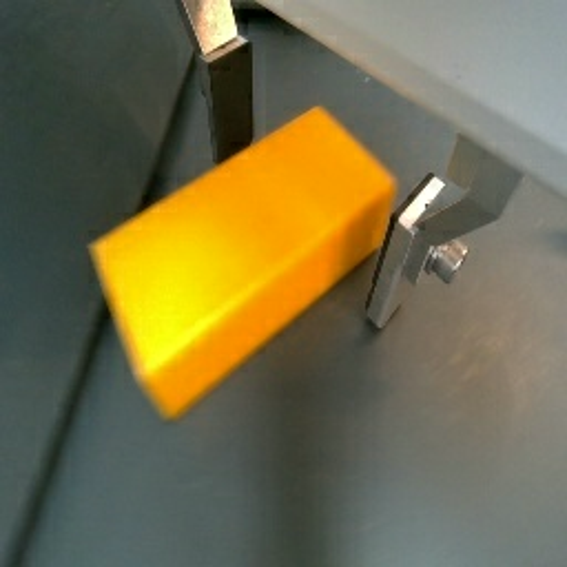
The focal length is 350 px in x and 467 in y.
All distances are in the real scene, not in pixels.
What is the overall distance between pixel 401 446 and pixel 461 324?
0.046 meters

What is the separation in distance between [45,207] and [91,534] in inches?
3.40

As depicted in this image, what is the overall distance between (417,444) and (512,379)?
0.041 meters

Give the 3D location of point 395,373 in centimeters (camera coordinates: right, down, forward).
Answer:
(4.3, 2.4, 12.6)

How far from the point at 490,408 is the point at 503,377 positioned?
0.012 meters

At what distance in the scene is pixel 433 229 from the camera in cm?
10.1

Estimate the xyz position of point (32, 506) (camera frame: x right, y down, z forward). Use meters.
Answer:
(-0.074, 0.050, 0.105)

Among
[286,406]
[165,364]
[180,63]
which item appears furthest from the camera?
[180,63]

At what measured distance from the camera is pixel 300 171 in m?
0.128

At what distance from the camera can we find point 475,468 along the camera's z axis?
4.36 inches

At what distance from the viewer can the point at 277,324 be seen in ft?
0.422

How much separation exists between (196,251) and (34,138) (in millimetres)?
73

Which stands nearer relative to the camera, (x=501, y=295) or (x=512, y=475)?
(x=512, y=475)

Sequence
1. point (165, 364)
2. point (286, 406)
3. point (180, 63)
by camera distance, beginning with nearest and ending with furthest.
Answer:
point (165, 364), point (286, 406), point (180, 63)

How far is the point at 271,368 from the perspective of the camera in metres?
0.128

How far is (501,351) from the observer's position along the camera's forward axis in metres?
0.128

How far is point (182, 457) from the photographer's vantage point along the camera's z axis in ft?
0.378

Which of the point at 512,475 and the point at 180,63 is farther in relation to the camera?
the point at 180,63

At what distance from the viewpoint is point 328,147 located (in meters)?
0.134

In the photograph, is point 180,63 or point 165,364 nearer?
point 165,364

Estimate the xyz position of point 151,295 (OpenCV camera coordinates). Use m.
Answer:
(-0.039, 0.002, 0.108)

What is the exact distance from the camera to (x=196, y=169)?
177 millimetres

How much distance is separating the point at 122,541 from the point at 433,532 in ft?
0.308
